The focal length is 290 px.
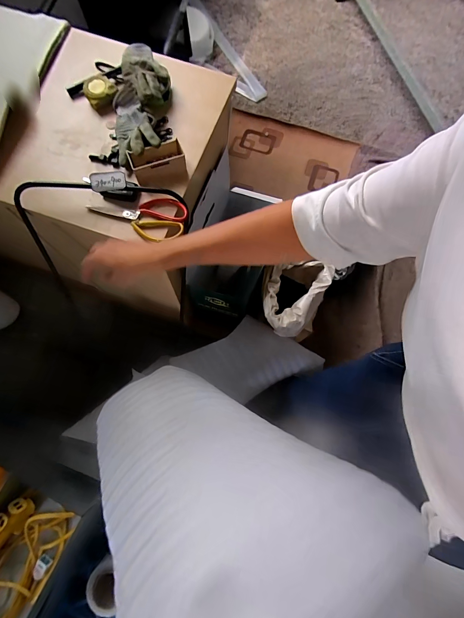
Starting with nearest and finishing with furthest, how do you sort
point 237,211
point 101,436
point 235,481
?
point 235,481, point 101,436, point 237,211

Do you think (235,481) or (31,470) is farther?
(31,470)

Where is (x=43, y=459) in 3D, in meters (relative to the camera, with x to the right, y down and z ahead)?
(-0.497, 0.398, 0.760)

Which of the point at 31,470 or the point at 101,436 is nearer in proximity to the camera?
the point at 101,436

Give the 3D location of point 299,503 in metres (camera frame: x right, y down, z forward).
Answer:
(0.084, 0.244, 0.361)

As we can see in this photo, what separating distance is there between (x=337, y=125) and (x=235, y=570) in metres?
1.970

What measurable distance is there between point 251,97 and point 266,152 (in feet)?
1.341

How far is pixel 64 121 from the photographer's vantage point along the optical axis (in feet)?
2.047

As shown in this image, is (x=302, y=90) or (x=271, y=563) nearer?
(x=271, y=563)

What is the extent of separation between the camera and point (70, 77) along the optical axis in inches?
25.97

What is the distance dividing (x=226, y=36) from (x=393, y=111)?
3.654 feet

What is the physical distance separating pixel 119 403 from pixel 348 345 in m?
1.004

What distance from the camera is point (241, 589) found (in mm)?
278

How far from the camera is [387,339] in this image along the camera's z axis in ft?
4.008

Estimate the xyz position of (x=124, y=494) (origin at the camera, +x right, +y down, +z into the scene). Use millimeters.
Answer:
(-154, 266, 413)

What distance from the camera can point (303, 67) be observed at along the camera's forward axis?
5.801 ft

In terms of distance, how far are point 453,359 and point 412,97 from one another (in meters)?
2.217

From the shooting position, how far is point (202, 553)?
0.979 feet

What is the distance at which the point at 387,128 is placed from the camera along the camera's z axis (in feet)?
5.178

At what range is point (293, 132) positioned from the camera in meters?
1.547

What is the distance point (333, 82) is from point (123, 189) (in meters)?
1.828

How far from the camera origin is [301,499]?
36.7cm

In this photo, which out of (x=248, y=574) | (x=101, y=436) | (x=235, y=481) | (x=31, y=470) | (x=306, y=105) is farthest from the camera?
(x=306, y=105)
